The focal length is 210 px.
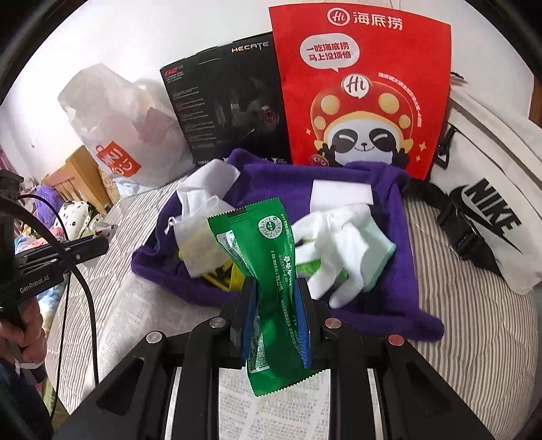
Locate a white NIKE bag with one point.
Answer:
(484, 217)

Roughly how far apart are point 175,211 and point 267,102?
0.218 meters

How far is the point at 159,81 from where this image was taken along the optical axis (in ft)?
1.098

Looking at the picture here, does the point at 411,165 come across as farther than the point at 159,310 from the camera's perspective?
Yes

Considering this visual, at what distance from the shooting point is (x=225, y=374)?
167 millimetres

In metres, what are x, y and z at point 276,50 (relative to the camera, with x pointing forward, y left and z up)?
(0.199, -0.002, 0.236)

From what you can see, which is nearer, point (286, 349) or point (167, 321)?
point (286, 349)

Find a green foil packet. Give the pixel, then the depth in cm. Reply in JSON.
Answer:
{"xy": [268, 257], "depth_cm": 12.7}

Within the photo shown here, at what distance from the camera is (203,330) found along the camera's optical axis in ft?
0.229

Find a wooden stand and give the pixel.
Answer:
[81, 176]

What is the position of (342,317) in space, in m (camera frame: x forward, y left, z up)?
(0.158, -0.057, -0.074)

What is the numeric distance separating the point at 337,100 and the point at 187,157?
1.047 ft

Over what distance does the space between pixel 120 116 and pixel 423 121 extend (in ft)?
1.554

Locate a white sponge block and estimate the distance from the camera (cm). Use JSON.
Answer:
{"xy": [342, 195], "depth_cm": 25.0}

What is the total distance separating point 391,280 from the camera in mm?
190

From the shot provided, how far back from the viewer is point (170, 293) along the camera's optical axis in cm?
23.5

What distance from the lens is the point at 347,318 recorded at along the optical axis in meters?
0.157

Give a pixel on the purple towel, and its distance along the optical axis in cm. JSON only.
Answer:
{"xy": [390, 294], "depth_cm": 18.0}

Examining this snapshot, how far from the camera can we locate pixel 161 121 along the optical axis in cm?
32.3

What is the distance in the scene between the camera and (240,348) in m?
0.067

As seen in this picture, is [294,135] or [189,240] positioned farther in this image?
[294,135]

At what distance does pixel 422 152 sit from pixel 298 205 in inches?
8.16
